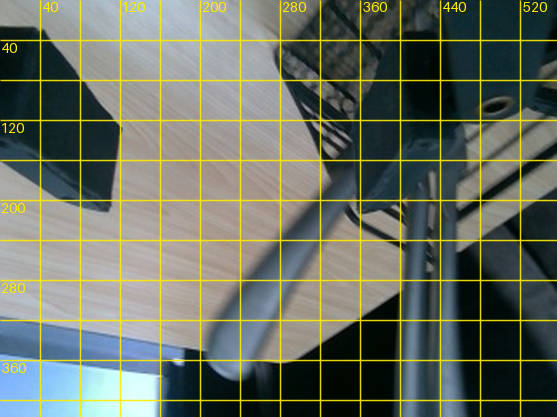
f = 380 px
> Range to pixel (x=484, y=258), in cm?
115.6
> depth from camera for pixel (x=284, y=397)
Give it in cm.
149.0
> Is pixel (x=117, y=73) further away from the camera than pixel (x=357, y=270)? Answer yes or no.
no
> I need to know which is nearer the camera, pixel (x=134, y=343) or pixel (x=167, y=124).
pixel (x=167, y=124)
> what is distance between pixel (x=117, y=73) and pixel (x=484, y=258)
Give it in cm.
119.7
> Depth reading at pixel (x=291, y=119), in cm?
28.1
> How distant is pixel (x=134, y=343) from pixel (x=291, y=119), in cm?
172.3
